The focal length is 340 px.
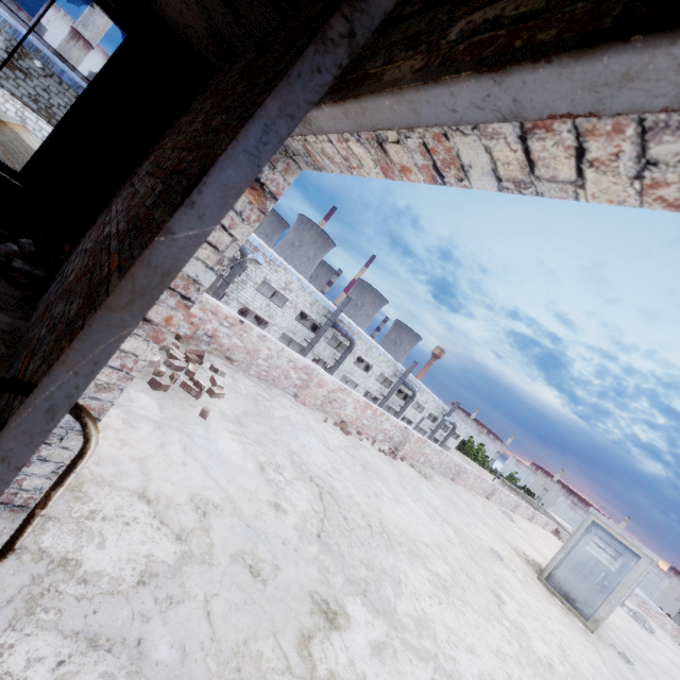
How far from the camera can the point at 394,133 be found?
0.92 m

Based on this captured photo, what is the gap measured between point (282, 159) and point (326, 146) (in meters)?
0.43

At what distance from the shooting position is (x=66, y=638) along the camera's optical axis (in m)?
1.41

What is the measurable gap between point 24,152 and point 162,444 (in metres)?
16.4

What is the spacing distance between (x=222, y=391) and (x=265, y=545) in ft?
7.60

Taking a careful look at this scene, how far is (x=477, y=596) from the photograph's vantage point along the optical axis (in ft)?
16.1

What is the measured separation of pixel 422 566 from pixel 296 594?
2.65 metres

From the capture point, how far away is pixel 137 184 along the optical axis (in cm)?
320

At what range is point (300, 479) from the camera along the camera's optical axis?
4164mm

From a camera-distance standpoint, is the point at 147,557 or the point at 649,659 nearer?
the point at 147,557

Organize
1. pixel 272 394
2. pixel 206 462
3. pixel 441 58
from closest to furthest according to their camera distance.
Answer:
pixel 441 58, pixel 206 462, pixel 272 394

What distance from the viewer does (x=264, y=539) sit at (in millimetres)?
2777

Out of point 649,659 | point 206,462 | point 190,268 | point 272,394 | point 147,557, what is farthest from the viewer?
point 649,659

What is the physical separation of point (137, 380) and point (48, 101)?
22.0 meters

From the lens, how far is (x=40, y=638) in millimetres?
1354

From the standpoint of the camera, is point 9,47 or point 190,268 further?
point 9,47

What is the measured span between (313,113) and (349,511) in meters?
4.40

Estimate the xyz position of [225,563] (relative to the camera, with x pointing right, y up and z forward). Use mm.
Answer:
(-772, -1512, 2299)

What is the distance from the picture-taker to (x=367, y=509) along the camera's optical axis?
4.84 meters

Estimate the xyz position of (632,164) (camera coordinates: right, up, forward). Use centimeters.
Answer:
(47, 28, 55)

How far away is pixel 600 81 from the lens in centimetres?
45

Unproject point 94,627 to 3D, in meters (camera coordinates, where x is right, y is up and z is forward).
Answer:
(-1.09, -1.27, 1.50)

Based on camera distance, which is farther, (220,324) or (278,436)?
(220,324)
